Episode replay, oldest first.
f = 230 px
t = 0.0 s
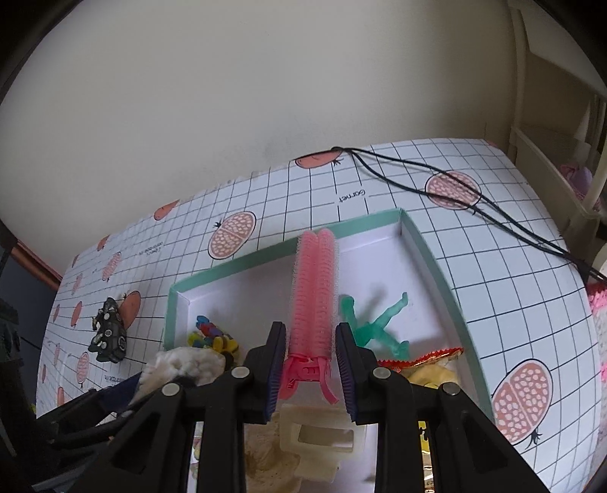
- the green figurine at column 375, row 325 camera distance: 0.14 m
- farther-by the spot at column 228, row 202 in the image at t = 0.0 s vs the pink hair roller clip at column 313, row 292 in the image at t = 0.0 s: 0.18 m
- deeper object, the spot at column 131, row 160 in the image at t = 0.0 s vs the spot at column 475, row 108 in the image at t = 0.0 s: the spot at column 131, row 160 in the image at t = 0.0 s
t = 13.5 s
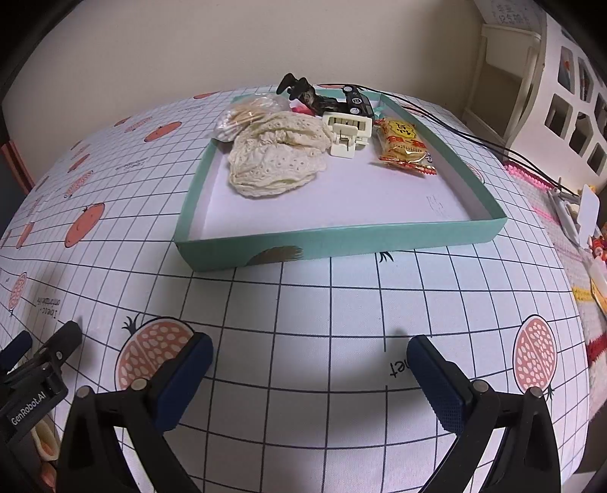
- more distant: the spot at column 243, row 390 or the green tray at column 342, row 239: the green tray at column 342, row 239
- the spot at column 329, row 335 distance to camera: 0.12 m
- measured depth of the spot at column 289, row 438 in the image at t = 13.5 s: 0.09 m
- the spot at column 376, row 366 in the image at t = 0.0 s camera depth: 0.09 m
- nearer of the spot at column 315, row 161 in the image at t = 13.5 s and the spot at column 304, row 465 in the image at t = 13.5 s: the spot at column 304, row 465 in the image at t = 13.5 s
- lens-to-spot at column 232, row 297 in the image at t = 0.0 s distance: 0.21 m
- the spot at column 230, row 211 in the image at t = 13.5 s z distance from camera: 0.17 m
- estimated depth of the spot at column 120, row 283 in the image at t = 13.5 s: 0.13 m
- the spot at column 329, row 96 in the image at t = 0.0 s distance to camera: 0.27 m
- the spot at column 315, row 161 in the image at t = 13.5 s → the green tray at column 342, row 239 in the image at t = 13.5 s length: 0.07 m
